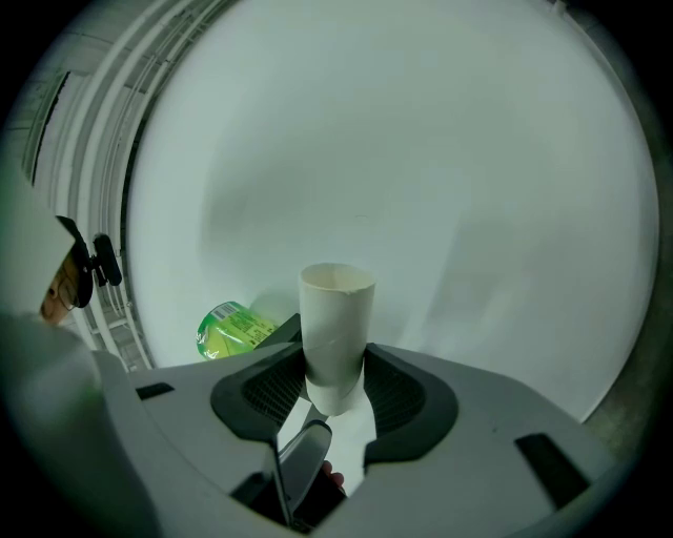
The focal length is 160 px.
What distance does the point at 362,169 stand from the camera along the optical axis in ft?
0.47

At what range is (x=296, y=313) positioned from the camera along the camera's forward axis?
19.5cm

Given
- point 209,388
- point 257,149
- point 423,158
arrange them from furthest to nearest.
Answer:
point 257,149 > point 423,158 > point 209,388

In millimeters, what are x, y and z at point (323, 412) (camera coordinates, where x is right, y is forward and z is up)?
(-8, 105, -122)

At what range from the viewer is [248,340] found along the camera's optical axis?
148 mm

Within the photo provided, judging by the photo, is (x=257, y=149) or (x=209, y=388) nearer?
(x=209, y=388)

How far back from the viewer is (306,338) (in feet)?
0.30

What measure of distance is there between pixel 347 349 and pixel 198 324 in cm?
39.9

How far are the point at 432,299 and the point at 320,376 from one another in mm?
129

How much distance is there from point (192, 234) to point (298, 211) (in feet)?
0.79

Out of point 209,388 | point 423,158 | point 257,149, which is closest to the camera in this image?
point 209,388

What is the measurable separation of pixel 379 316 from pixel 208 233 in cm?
29.2

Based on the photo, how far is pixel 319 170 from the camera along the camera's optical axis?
0.16 m

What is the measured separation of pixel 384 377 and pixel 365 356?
0.067ft

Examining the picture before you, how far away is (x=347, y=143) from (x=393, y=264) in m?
0.14

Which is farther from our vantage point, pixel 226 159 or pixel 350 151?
pixel 226 159

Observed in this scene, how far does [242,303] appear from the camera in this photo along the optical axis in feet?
0.75

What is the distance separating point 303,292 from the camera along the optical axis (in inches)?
3.35

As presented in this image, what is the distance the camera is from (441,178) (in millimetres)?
123

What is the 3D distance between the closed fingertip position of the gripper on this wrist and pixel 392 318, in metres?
0.09

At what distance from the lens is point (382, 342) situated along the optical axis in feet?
0.56

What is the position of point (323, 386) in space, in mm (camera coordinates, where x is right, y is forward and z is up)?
(-7, 97, -85)

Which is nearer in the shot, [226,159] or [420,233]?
[420,233]

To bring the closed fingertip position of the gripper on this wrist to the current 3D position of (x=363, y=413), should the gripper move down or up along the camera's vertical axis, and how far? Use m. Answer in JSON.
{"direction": "down", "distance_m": 0.186}

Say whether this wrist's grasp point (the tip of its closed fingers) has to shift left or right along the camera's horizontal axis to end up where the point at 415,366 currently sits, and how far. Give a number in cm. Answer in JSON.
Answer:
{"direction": "right", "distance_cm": 4.8}

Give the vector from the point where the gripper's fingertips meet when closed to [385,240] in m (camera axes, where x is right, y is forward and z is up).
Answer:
(0.059, 0.045, 0.079)

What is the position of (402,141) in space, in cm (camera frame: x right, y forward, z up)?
(6.8, 12.6, 12.3)
